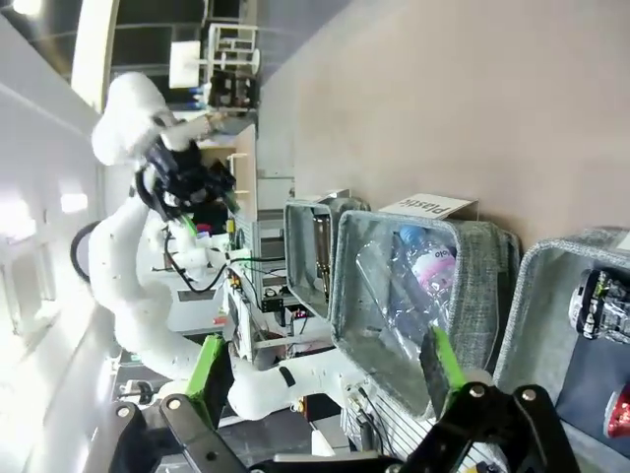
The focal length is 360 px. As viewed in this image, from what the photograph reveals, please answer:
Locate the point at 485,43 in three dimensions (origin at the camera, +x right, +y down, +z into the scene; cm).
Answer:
(20.6, -23.9, 34.7)

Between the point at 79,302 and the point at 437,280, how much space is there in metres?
3.986

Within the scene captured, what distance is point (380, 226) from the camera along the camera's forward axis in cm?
57.9

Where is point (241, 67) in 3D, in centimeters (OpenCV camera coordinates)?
(-95.9, -230.0, 424.8)

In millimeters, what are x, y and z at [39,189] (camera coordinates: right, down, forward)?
(-2465, -470, 2500)

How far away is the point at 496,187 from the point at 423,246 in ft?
0.489

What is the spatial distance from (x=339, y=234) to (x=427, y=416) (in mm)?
324

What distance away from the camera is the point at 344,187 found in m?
0.735

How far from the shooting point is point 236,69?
424.6 centimetres

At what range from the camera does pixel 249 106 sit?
444.4 cm

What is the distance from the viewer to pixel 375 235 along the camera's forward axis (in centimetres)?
58.9

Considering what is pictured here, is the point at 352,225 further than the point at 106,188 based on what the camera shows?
No

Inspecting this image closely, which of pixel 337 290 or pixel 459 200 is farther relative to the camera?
pixel 337 290

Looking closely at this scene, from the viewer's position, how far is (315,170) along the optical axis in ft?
2.844

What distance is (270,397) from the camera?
0.833 metres

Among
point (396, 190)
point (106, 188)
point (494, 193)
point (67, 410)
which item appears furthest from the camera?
point (106, 188)

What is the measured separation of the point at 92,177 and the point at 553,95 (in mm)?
4950

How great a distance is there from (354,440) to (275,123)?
10.725 ft

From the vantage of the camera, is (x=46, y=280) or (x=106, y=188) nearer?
(x=46, y=280)

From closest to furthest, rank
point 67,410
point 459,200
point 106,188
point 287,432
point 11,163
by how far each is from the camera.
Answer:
point 459,200 → point 11,163 → point 67,410 → point 287,432 → point 106,188

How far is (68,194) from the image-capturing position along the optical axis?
10.480 feet

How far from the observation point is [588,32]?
0.220m

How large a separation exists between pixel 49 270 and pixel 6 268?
0.801 m
